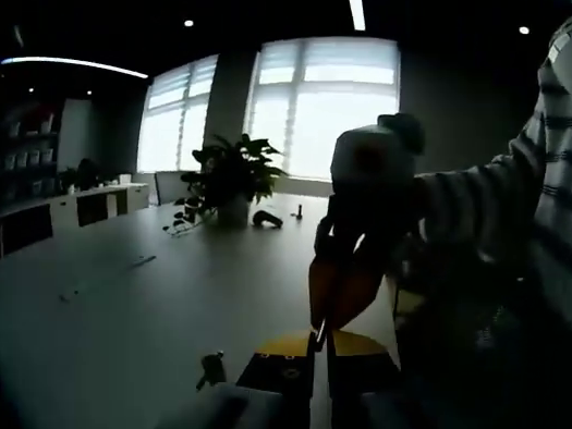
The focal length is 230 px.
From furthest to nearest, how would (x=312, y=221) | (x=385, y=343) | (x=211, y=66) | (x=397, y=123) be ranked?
(x=211, y=66) → (x=312, y=221) → (x=385, y=343) → (x=397, y=123)

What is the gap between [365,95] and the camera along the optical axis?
219.6 cm

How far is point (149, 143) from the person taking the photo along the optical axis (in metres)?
3.46

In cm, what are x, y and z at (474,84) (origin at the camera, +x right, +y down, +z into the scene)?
(203.8, -156.3, 165.0)

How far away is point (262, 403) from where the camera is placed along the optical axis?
0.05m

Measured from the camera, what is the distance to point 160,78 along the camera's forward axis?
326.5 centimetres

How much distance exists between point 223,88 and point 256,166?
2474mm

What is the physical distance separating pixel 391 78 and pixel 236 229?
2383 millimetres

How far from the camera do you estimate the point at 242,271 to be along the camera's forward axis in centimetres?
50.1

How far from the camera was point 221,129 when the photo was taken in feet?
9.15

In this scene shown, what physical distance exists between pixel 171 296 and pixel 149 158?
13.104ft

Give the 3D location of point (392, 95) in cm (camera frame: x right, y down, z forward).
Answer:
(110.7, -133.1, 208.7)

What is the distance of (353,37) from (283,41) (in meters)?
0.88

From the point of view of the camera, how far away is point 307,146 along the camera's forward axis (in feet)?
8.22

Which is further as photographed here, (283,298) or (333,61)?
(333,61)

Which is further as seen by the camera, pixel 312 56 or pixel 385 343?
pixel 312 56

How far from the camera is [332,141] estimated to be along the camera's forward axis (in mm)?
2400

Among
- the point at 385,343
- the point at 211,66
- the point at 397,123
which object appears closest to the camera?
the point at 397,123

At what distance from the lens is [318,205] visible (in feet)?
5.04

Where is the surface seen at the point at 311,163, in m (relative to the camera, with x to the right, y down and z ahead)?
(0.270, -0.564, 2.520)

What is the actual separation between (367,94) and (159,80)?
3.62 metres

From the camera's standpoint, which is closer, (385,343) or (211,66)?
(385,343)

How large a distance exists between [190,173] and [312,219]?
0.58 metres
